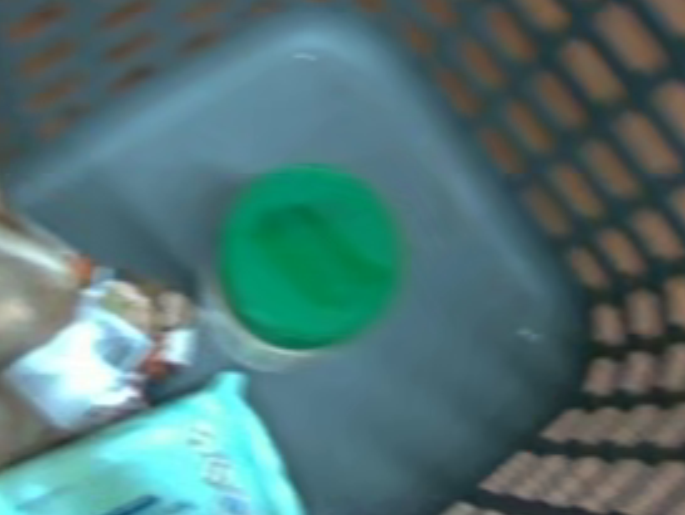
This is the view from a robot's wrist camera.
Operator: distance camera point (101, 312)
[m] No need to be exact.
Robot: 0.31 m
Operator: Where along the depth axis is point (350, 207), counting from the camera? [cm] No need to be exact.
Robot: 30 cm
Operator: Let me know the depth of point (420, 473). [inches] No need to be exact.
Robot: 15 in
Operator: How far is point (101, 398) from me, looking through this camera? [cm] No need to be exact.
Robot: 32 cm
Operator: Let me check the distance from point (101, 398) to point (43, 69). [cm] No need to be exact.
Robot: 13 cm
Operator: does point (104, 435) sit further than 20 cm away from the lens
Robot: Yes
